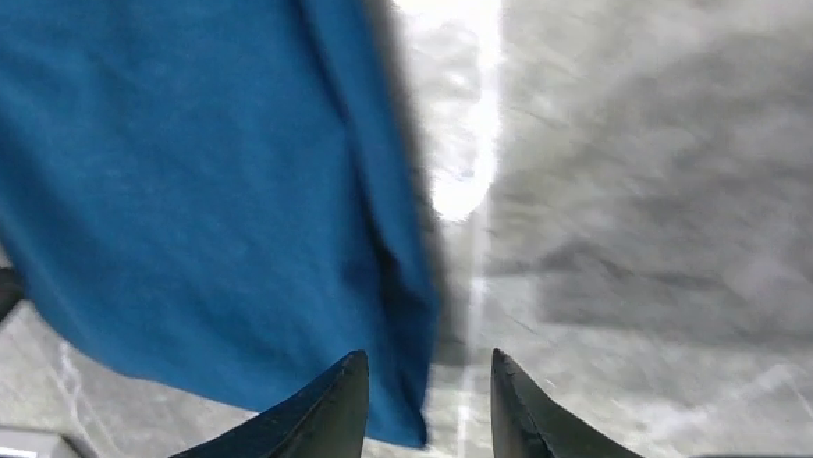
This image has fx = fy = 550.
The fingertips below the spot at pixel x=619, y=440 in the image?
no
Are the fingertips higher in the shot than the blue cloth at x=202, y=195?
no
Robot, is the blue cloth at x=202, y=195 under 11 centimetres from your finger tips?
yes
